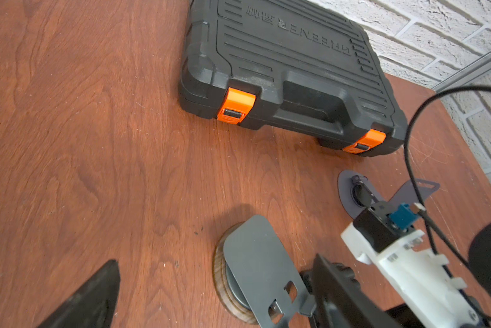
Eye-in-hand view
1. What is the projected distance from the fingertips to the orange latch at (237, 103) along the approach direction? Report lengths in cm. No need to be exact. Return JSON.
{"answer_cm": 20}
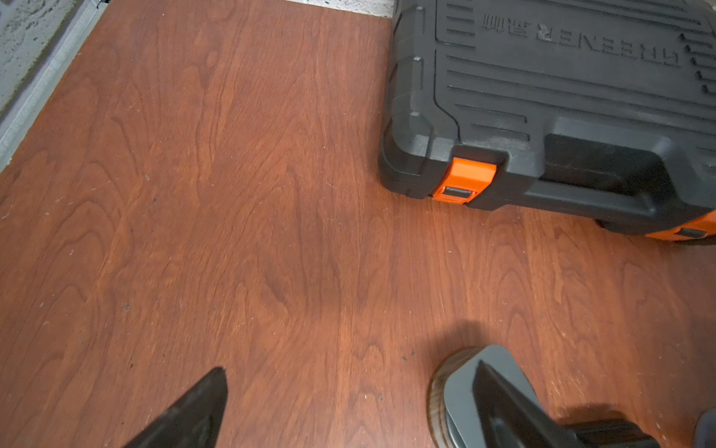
2. What is the projected distance from the fingertips to the orange latch at (468, 178) along the approach direction? Report lengths in cm. No need to be exact. Return JSON.
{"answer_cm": 14}
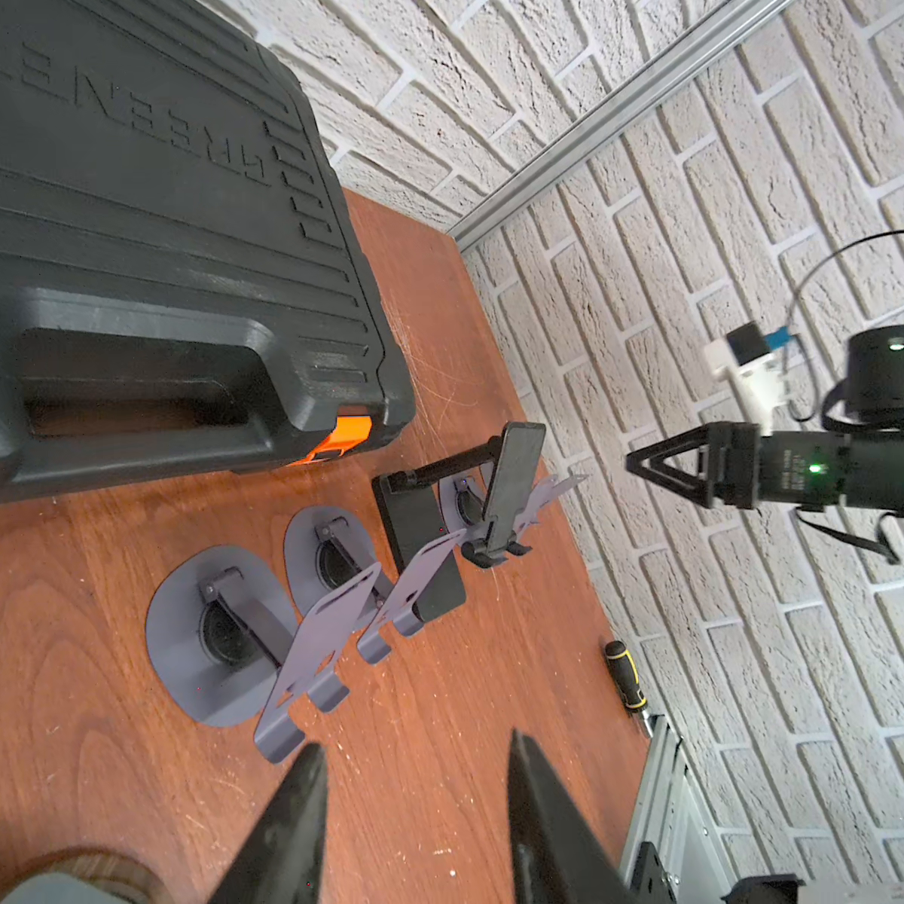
3. What is the projected distance from the fingertips to the black stand at (406, 497) along the approach direction? Report lengths in cm. No need to be exact. Return JSON.
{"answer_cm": 31}
